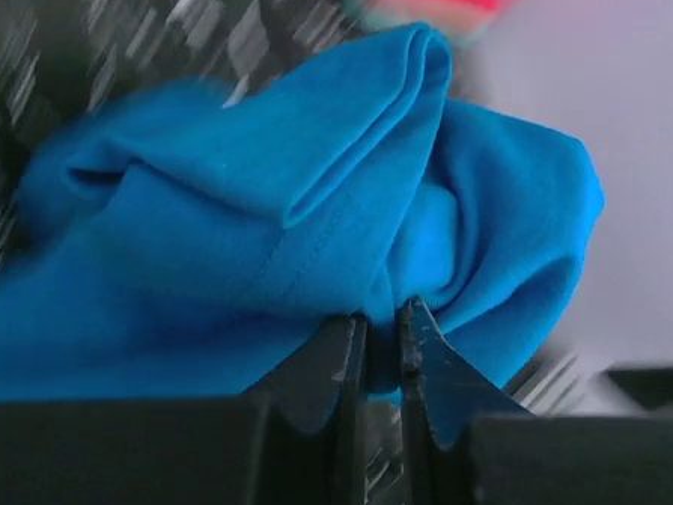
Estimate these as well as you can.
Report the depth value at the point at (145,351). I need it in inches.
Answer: 7.1
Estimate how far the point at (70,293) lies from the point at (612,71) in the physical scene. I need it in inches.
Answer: 26.9
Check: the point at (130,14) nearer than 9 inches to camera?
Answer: No
